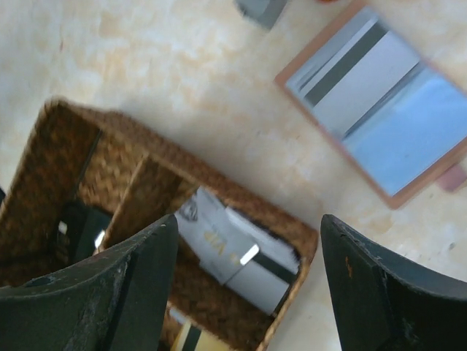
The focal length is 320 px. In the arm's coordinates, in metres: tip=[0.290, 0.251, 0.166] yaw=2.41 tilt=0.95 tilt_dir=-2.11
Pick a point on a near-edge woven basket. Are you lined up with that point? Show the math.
Near-edge woven basket: pixel (90, 145)
Spot straight below the gripper: (292, 208)
Offset right in the picture ~ -0.217 m
Offset up in the picture ~ 0.064 m
Picture right, in the arm's axes = (cos(yaw), sin(yaw)) = (cos(2.41), sin(2.41)) = (-0.744, 0.668)
Picture up, in the arm's axes = (-sin(yaw), cos(yaw)) = (-0.668, -0.744)
Move = offset right * picture right + offset up * picture up = -0.217 * (-0.744, 0.668) + 0.064 * (-0.668, -0.744) = (0.119, -0.193) m
Target = tip + move = (0.290, 0.251) + (0.119, -0.193) = (0.409, 0.058) m
Length of the move = sqrt(0.119**2 + (-0.193)**2) = 0.227 m
Lined up (within 0.02 m)? 0.227 >= 0.02, so no
